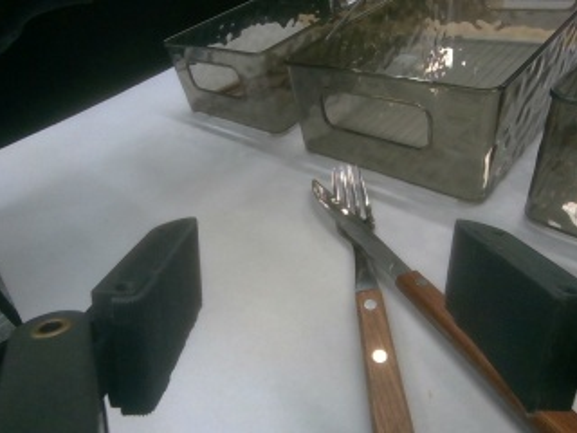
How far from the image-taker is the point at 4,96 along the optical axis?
828 millimetres

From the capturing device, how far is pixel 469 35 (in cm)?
43.1

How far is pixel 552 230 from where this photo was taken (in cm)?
21.5

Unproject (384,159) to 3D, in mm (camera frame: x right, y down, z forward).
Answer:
(67, -39, 271)

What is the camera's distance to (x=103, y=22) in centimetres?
75.1

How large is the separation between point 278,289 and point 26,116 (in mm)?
881

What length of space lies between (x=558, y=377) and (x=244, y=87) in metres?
0.322

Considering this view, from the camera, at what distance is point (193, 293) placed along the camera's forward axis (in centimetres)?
9.3

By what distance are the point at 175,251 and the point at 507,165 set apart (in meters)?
0.238

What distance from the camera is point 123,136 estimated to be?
0.429m

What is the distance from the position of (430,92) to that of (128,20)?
0.719m

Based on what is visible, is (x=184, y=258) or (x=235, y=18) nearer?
(x=184, y=258)

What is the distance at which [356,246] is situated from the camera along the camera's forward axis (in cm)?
23.0

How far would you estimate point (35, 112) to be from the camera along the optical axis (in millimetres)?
844

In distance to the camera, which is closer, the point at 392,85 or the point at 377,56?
the point at 392,85

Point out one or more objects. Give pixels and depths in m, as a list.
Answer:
- fork (365, 271): 0.209 m

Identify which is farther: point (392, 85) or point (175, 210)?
point (175, 210)

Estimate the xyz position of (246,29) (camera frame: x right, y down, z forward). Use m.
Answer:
(-0.051, -0.223, 0.466)
